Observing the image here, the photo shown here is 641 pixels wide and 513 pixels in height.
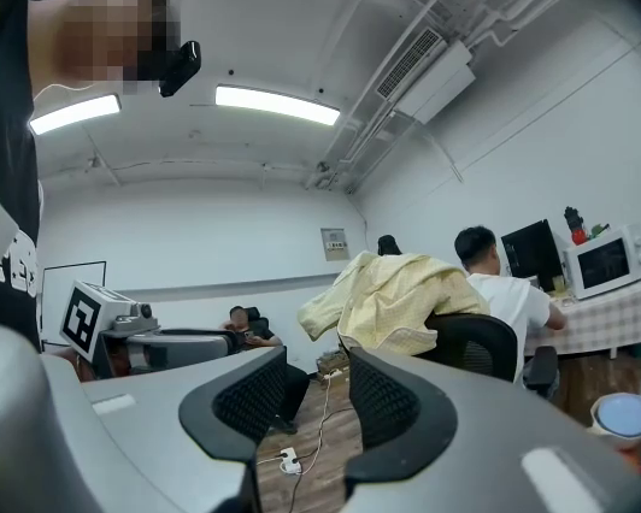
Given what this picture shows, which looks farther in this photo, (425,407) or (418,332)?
(418,332)

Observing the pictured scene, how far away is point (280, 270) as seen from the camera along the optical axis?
2.51 m

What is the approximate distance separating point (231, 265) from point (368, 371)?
247.8 centimetres

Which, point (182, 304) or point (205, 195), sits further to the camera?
point (205, 195)

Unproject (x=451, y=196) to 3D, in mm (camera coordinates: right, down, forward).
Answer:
(1582, -725, 1891)

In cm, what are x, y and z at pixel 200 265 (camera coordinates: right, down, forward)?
(-153.8, 11.2, 208.3)

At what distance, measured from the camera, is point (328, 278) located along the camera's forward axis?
2818 mm

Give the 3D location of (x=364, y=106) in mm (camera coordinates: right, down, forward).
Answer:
(620, -2090, 2098)

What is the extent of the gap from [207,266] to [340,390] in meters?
2.27

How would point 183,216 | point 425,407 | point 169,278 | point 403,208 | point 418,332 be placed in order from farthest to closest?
point 403,208 → point 183,216 → point 169,278 → point 418,332 → point 425,407

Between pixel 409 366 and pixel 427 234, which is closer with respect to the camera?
pixel 409 366

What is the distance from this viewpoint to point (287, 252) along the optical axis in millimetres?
2626

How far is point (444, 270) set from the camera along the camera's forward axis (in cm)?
30.4

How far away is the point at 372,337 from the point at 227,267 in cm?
234.8

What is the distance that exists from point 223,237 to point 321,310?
7.889 feet

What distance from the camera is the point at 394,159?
2579 mm

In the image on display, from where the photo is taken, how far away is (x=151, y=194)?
2.01 metres

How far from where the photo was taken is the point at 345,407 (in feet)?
4.88

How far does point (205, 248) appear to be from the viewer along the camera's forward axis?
216.6 cm

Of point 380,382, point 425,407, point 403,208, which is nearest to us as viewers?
point 425,407

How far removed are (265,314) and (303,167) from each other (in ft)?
7.31

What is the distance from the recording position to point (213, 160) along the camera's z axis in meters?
2.12

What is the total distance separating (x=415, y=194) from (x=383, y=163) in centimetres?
85.1
